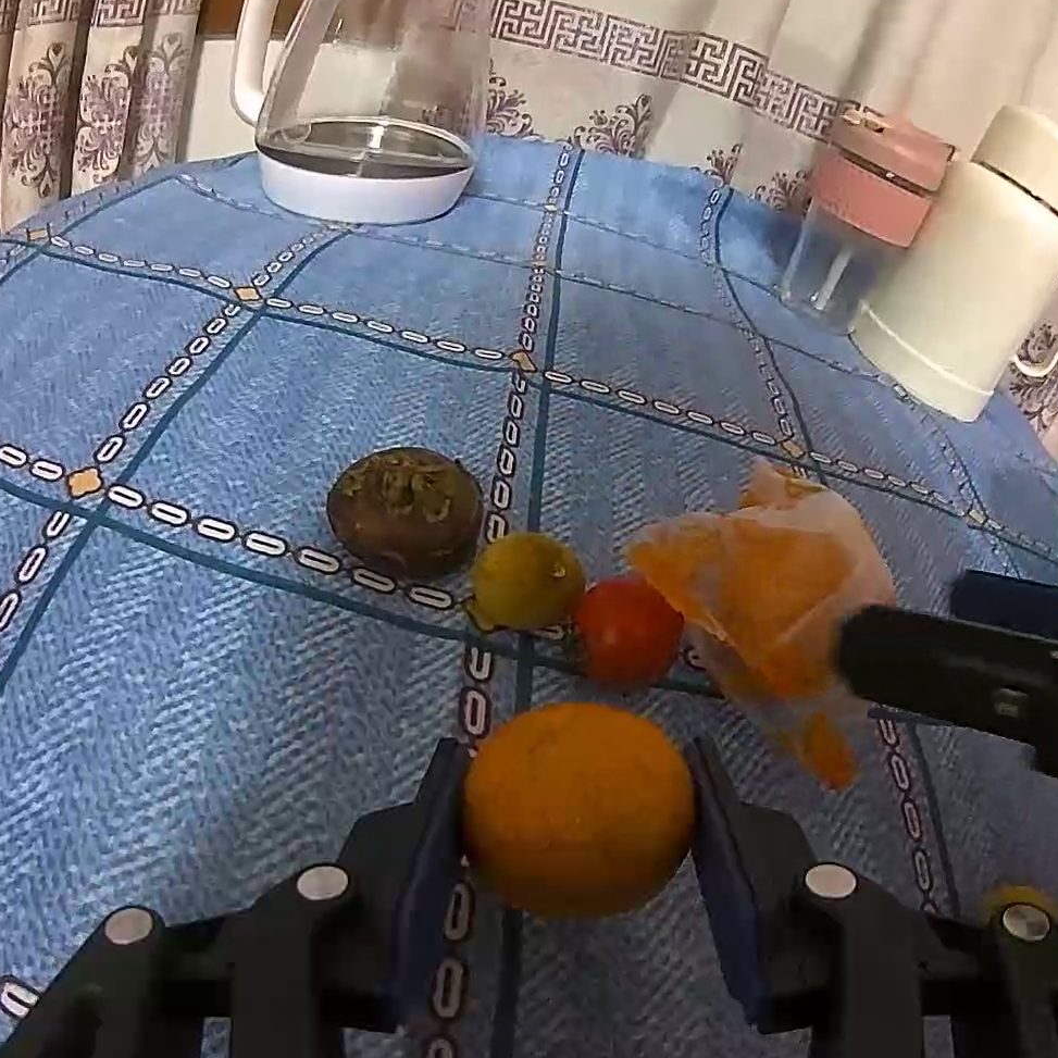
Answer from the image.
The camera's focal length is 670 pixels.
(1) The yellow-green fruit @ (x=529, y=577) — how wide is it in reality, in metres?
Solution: 0.029 m
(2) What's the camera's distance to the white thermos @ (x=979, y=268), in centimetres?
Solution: 36.7 cm
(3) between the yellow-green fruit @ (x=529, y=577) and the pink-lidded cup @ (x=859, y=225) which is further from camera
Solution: The pink-lidded cup
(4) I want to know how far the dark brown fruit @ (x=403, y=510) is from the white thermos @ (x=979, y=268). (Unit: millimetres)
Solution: 431 mm
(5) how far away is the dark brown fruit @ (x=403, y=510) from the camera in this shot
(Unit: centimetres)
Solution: 16.6 cm
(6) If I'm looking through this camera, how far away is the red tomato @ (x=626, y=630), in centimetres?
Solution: 15.8 cm
